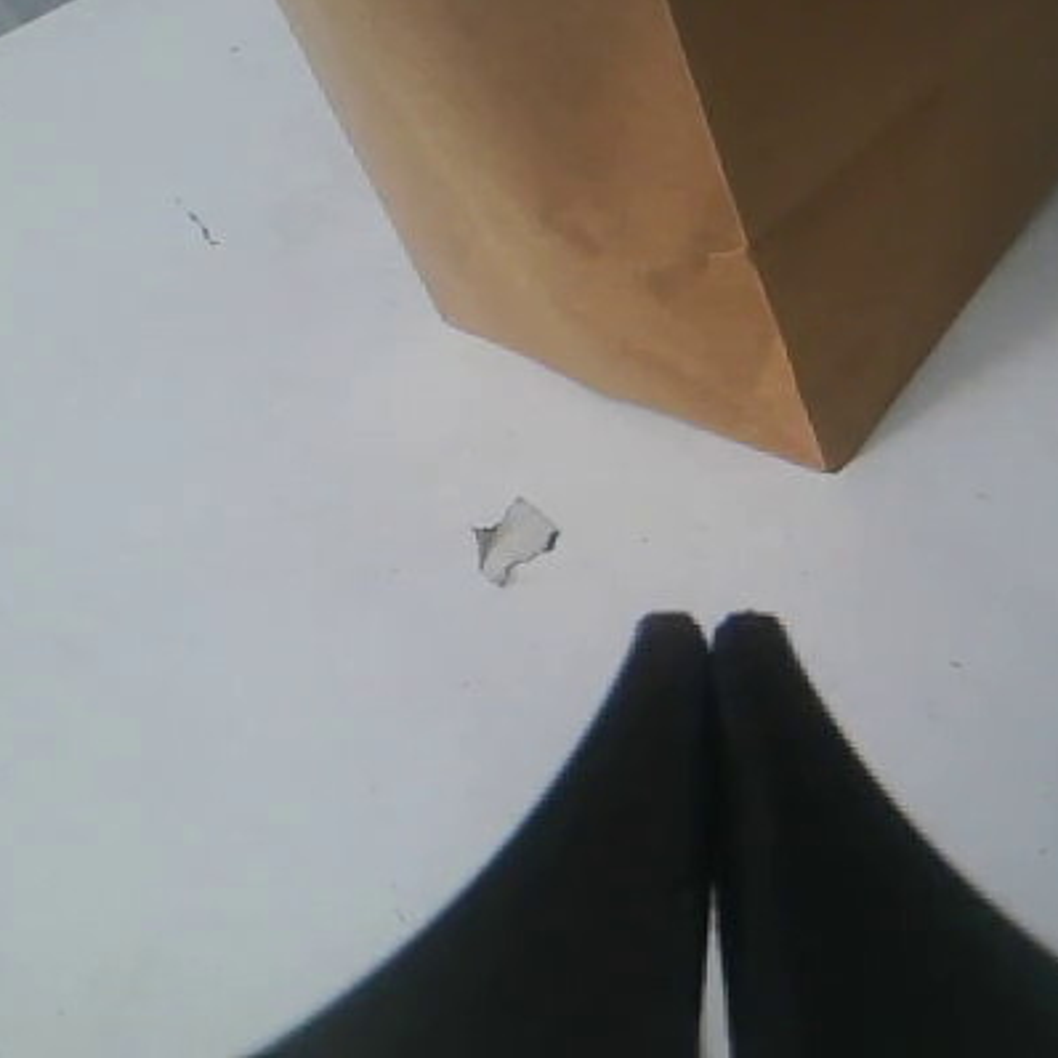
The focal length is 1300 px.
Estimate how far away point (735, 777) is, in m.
0.089
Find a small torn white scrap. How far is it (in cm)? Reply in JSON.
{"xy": [525, 532], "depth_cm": 31.7}
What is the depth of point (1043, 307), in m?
0.329
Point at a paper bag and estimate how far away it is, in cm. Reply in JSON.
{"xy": [708, 73], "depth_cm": 23.7}
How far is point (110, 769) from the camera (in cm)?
29.7
